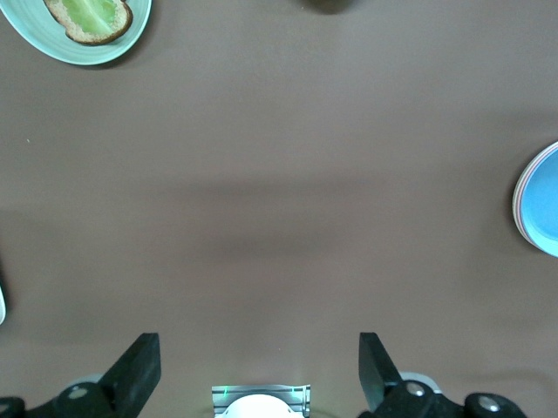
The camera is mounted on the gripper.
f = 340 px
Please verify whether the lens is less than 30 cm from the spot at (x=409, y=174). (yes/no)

no

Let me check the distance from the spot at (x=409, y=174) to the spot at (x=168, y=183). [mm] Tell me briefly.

A string stretched from the spot at (x=409, y=174) to the spot at (x=168, y=183) would measure 381 mm.

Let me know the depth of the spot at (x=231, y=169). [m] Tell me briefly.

From the lens, the spot at (x=231, y=169) is about 0.525 m away.

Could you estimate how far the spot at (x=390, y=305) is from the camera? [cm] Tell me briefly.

The camera sees the spot at (x=390, y=305) at a depth of 61.0 cm.

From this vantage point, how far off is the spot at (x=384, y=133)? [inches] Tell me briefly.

The spot at (x=384, y=133) appears at a camera distance of 20.3 in.

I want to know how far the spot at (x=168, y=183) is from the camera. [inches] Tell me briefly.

Looking through the camera, the spot at (x=168, y=183) is about 20.8 in away.

